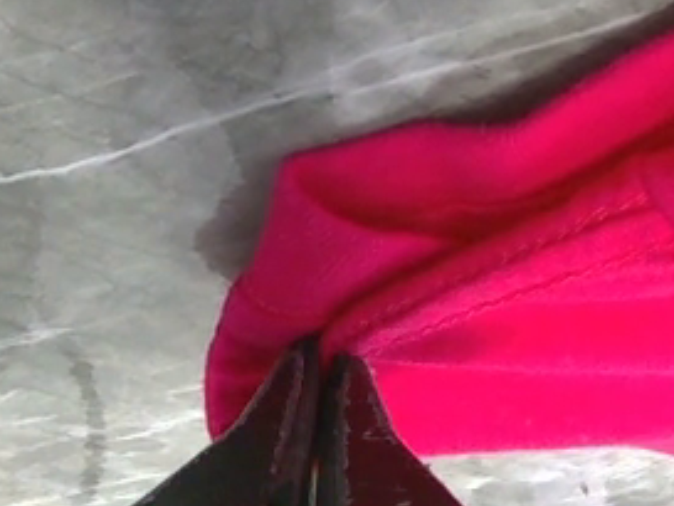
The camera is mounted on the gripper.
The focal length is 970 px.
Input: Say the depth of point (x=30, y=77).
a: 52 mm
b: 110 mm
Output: b
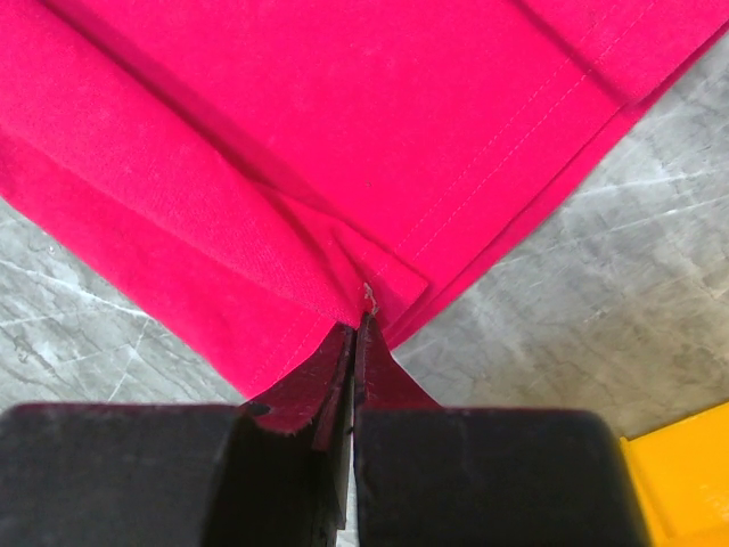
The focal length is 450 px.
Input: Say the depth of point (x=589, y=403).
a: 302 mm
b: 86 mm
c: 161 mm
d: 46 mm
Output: c
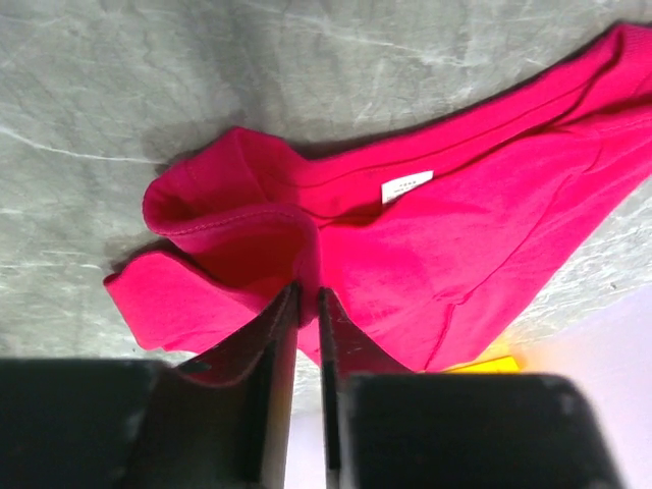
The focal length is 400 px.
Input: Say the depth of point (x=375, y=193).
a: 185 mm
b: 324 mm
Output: a
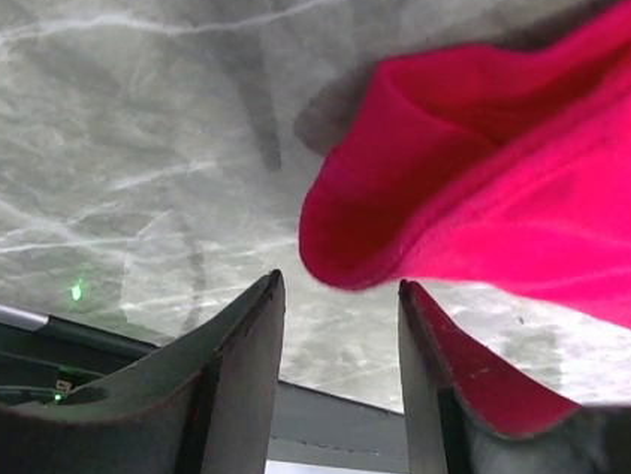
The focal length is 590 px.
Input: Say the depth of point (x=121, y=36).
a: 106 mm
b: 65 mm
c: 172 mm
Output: a
